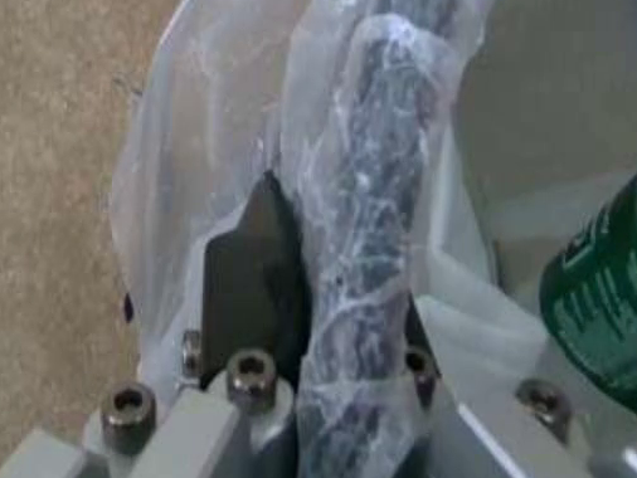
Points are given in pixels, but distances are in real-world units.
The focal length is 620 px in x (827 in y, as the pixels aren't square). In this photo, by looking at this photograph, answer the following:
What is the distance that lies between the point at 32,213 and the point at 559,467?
0.396m

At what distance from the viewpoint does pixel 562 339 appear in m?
0.230

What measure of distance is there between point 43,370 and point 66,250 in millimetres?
64

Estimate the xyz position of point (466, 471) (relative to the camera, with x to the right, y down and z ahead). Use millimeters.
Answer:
(21, 25, 92)

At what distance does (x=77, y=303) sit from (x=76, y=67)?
0.480ft

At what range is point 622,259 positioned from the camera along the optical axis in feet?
0.652

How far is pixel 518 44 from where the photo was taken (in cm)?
20.4

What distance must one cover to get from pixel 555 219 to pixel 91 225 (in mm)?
296

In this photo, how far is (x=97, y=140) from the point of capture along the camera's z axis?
43.3 cm

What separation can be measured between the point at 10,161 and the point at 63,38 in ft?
0.295

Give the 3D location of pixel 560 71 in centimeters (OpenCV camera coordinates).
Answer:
(7.8, -4.1, 21.1)

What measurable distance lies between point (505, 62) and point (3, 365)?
0.321m

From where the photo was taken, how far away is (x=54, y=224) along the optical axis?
1.328 feet

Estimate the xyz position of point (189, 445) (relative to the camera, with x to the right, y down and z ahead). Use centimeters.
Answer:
(-1.8, 2.1, 8.2)

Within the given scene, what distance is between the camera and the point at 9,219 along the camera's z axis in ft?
1.309

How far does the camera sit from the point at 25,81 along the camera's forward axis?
1.430 ft

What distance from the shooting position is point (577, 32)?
0.201 metres

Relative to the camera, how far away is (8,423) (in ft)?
1.169
